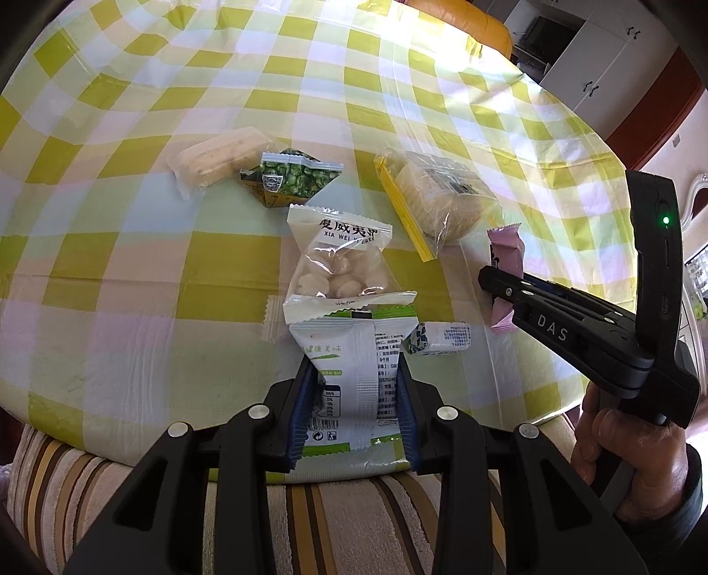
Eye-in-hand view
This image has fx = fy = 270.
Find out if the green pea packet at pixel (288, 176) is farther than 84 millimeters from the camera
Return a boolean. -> true
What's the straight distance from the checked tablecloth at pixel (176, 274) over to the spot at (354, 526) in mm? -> roughly 154 millimeters
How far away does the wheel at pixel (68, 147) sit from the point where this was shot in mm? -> I can't answer that: there isn't a wheel in the photo.
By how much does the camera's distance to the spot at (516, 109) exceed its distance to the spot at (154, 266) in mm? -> roughly 242 millimeters
